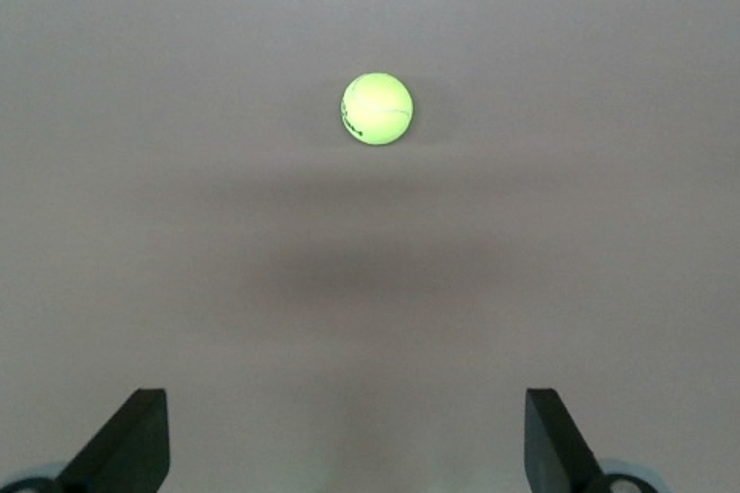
Find the true width of the tennis ball at (376, 107).
A. 12.7 centimeters
B. 6.3 centimeters
C. 3.1 centimeters
Answer: B
what depth is the tennis ball at (376, 107) at
A. 223.3 centimeters
B. 456.7 centimeters
C. 109.1 centimeters
D. 53.4 centimeters
Answer: D
